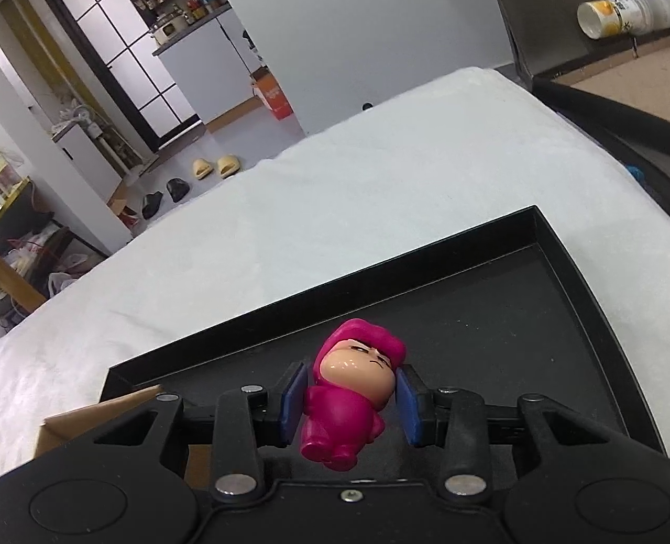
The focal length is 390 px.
> Estimate how far from the lens the tipped cup is. It may not be in the frame, in which case answer "n/a".
13.4 inches.
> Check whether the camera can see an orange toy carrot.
No.
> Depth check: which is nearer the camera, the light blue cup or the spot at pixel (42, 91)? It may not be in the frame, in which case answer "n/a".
n/a
> Find the black tray and give the pixel. It may not be in the frame, in which case answer "n/a".
(524, 320)
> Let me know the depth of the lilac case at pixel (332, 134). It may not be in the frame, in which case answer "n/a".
n/a
